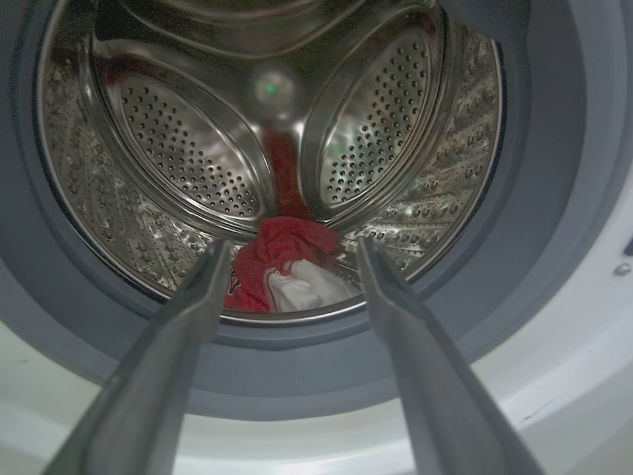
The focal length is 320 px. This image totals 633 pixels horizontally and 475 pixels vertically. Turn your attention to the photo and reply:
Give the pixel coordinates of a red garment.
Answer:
(282, 240)

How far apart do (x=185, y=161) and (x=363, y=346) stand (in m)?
0.424

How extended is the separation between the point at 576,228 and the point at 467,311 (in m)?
0.084

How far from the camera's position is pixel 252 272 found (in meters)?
0.485

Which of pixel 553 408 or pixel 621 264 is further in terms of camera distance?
pixel 553 408

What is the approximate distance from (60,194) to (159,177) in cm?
33.9

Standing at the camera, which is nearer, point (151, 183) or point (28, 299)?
point (28, 299)

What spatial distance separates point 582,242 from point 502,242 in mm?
44

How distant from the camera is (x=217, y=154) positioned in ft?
1.703

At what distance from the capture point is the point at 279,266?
48.2 centimetres

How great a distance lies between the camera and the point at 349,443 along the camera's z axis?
28.6 centimetres

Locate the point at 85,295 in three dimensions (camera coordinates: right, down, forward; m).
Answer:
(-0.158, 0.040, 0.213)

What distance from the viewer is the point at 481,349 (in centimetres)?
22.2

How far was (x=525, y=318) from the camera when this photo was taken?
0.684 feet

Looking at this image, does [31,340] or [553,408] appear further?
[553,408]

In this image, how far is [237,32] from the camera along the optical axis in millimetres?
422

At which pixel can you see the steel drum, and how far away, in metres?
(177, 145), 0.515 metres

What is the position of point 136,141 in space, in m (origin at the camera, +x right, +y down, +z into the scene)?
(-0.290, -0.155, 0.504)

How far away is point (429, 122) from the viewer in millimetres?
525
